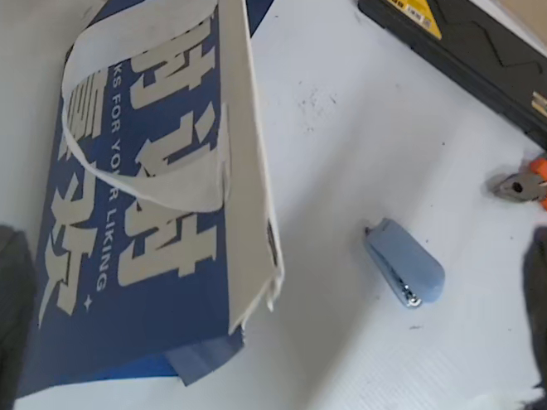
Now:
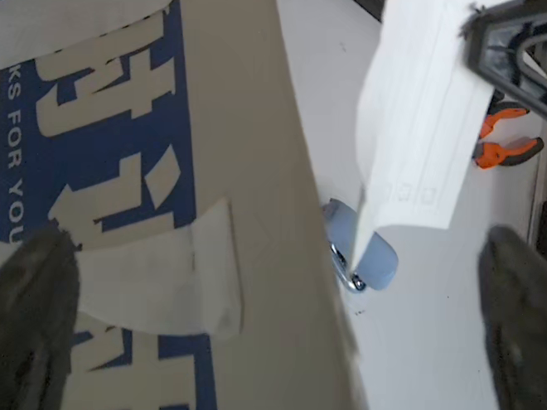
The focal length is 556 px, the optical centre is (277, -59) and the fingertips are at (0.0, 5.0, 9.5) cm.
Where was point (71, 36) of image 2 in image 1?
[153, 41]
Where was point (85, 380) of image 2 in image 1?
[153, 256]
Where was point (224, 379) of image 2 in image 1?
[228, 230]
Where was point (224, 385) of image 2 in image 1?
[228, 233]
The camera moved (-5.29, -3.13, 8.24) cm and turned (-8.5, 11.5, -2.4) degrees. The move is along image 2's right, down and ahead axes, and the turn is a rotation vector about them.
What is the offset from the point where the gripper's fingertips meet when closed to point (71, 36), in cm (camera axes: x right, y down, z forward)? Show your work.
Same point in image 1: (153, 41)
Lens distortion: small
Corrected for the turn = (153, 41) rotated by (8.5, -11.5, 2.4) degrees = (29, -47)
Shift in y = -47 − 36 = -83 px
Pixels from centre = -47 − (-59) = 12 px
Depth = (focal length × move down − pixels from centre × move ahead) ÷ shift = (556 × (-3.13) − 12 × 8.24) ÷ (-83) = (-1740.28 − 98.88) ÷ (-83) = -1839.16 ÷ (-83) = 22.2 cm
Right of the camera ≈ -8.2 cm
Down from the camera ≈ 3.6 cm
Offset = (right, down, depth) − fingertips = (-8.2, 3.6, 22.2) − (0.0, 5.0, 9.5) = (-8.2, -1.4, 12.7) cm
Is that point where the fingertips would close? no
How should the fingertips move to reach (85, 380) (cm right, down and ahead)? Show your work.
Same point in image 1: (153, 256)
Lens distortion: small
Corrected for the turn = (153, 256) rotated by (8.5, -11.5, 2.4) degrees = (30, 164)
Shift in y = 164 − 380 = -216 px
Pixels from centre = 164 − (-59) = 223 px
Depth = (focal length × move down − pixels from centre × move ahead) ÷ shift = (556 × (-3.13) − 223 × 8.24) ÷ (-216) = (-1740.28 − 1837.52) ÷ (-216) = -3577.8 ÷ (-216) = 16.6 cm
Right of the camera ≈ -5.7 cm
Down from the camera ≈ 12.3 cm
Offset = (right, down, depth) − fingertips = (-5.7, 12.3, 16.6) − (0.0, 5.0, 9.5) = (-5.7, 7.3, 7.1) cm
Is that point where the fingertips would close? no
